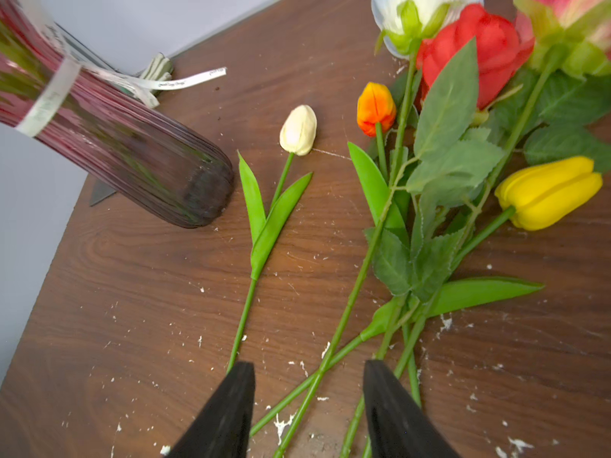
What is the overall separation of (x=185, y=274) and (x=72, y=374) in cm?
23.7

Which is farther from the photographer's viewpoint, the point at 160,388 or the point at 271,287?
the point at 160,388

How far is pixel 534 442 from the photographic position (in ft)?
0.460

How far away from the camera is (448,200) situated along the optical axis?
15.5cm

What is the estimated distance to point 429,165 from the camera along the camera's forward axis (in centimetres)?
16.1

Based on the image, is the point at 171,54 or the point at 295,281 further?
the point at 171,54

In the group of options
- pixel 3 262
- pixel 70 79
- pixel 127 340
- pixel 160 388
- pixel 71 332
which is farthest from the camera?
pixel 3 262

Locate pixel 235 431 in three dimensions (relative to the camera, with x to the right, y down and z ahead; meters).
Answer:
(-0.020, 0.054, 0.072)

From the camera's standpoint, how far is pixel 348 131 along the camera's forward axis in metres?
0.265

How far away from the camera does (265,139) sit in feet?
1.047

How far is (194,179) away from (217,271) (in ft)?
0.320

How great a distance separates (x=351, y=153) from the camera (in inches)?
8.20

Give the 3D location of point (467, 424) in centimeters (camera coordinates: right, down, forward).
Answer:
(9.5, 10.8, 15.4)

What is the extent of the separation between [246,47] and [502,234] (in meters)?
0.432

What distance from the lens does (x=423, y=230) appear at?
159mm

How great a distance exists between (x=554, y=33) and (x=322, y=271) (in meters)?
0.212

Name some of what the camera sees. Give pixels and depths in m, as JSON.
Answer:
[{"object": "orange tulip", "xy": [376, 107], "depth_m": 0.214}, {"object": "cream tulip", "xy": [298, 130], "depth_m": 0.257}, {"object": "yellow tulip", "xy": [550, 191], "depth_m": 0.147}]

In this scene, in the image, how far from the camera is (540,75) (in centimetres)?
17.3
